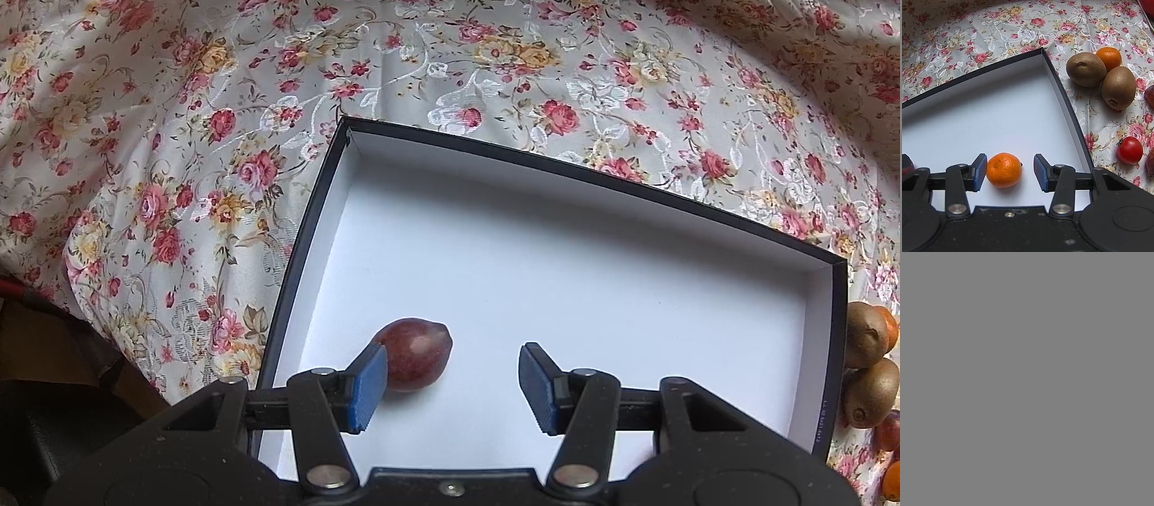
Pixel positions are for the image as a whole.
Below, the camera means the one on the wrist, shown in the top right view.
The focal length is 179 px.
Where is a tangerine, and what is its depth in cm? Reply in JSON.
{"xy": [1004, 170], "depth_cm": 18.9}
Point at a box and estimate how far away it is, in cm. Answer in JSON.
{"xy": [1063, 96], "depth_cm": 20.3}
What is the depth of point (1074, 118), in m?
0.187
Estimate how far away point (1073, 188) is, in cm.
6.9
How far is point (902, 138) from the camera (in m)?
0.266
